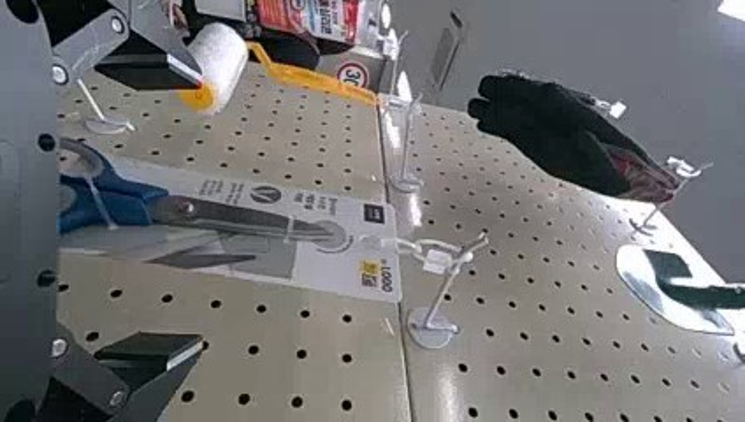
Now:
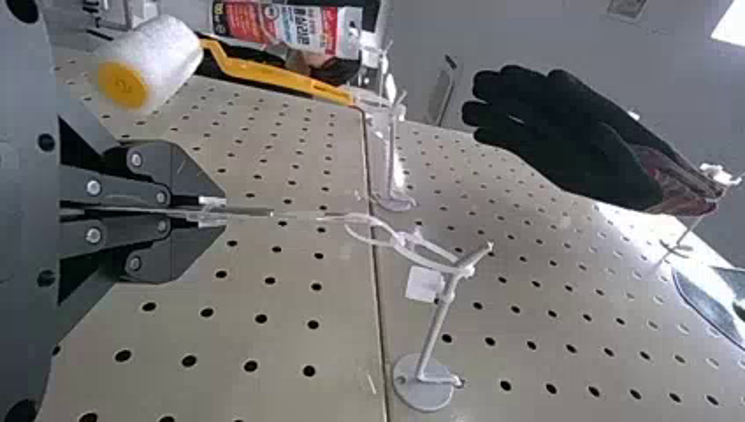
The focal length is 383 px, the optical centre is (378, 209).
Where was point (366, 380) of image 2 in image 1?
[388, 326]
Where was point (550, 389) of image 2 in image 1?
[523, 336]
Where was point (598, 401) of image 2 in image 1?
[557, 346]
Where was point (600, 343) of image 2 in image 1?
[565, 304]
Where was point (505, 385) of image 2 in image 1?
[489, 333]
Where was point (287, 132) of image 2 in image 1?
[311, 115]
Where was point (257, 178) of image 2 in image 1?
[291, 160]
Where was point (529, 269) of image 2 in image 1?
[516, 244]
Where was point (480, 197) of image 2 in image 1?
[479, 179]
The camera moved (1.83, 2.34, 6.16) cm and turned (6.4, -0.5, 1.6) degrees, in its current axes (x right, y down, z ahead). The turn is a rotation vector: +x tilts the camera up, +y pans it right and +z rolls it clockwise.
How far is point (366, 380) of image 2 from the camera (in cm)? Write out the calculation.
In image 1: (388, 326)
Lens distortion: small
Corrected for the turn = (388, 326) rotated by (-6.4, 0.5, -1.6) degrees = (396, 374)
Shift in x = 396 - 366 = 30 px
Pixels from centre = 396 - 378 = 18 px
Depth = (focal length * move right - pixels from centre * move ahead) / shift = (383 * 1.83 - 18 * 6.16) / 30 = (700.89 - 110.88) / 30 = 590.01 / 30 = 19.7 cm
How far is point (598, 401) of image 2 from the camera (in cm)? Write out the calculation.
In image 1: (557, 346)
Lens distortion: small
Corrected for the turn = (557, 346) rotated by (-6.4, 0.5, -1.6) degrees = (574, 392)
Shift in x = 574 - 598 = -24 px
Pixels from centre = 574 - 378 = 196 px
Depth = (focal length * move right - pixels from centre * move ahead) / shift = (383 * 1.83 - 196 * 6.16) / (-24) = (700.89 - 1207.36) / (-24) = -506.47 / (-24) = 21.1 cm
